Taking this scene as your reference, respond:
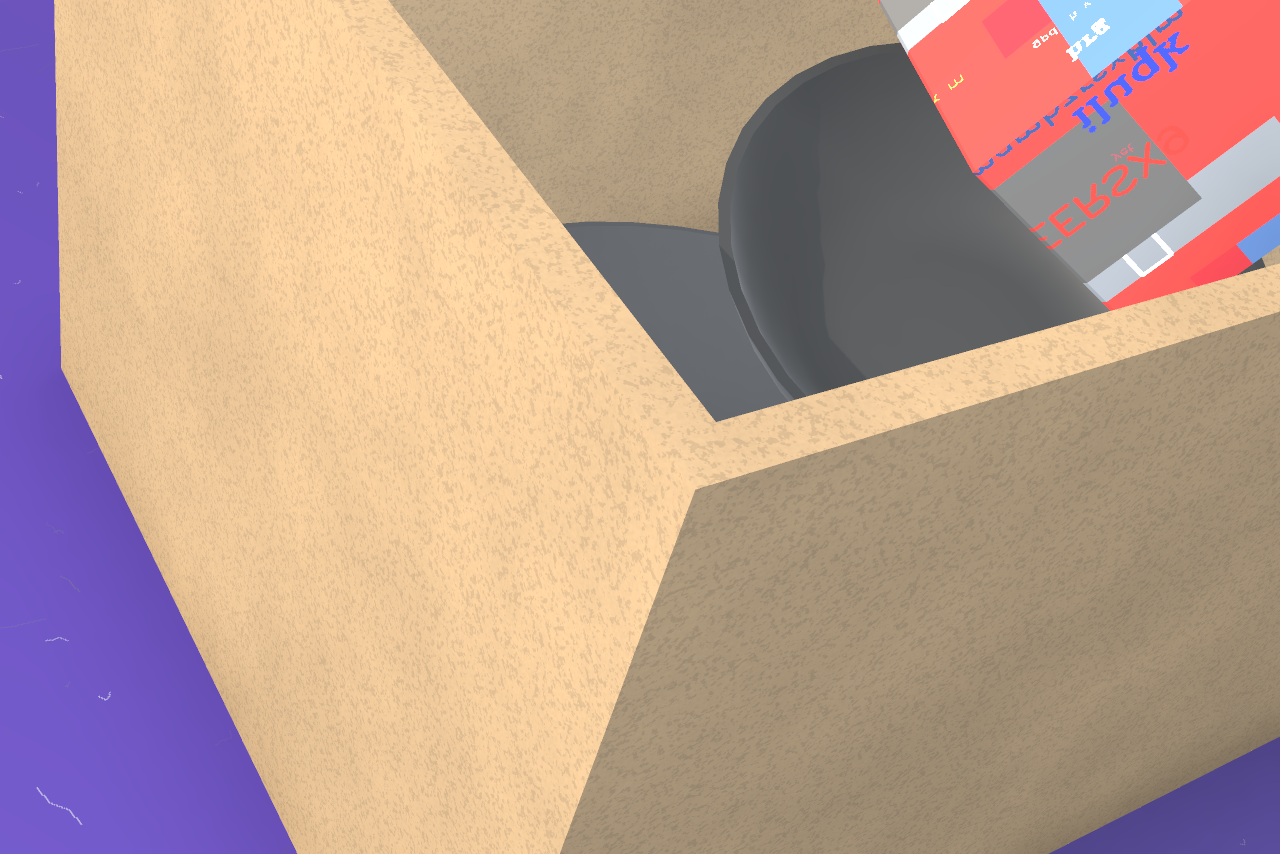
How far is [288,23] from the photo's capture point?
29.0cm

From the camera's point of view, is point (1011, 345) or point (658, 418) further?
point (1011, 345)

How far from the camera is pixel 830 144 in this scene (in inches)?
17.24

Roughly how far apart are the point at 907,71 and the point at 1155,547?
169 mm

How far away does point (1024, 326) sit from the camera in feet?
1.456

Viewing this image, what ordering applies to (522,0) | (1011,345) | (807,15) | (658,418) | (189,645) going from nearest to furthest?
(658,418), (1011,345), (189,645), (522,0), (807,15)

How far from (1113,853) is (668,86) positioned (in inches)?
10.65

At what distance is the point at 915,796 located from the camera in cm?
35.6

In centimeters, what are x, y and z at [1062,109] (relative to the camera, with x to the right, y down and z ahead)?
(8.0, -6.0, 31.3)

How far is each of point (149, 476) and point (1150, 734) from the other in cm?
26.9

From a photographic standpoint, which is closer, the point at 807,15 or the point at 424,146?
the point at 424,146

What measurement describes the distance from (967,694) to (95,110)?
9.77 inches

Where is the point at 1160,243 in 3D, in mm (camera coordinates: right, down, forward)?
(107, -38, 341)

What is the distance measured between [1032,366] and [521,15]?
0.277 meters

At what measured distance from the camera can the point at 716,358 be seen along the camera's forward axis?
0.515m

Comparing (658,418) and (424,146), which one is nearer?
(658,418)

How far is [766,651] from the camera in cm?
26.1

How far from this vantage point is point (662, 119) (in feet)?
1.799

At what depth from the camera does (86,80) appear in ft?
1.329

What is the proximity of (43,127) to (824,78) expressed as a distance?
29.5cm

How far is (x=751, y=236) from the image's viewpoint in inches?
16.26

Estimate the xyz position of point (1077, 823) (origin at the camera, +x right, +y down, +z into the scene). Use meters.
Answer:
(0.119, 0.107, 0.451)

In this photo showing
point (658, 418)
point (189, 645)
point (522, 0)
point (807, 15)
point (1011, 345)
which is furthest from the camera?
point (807, 15)
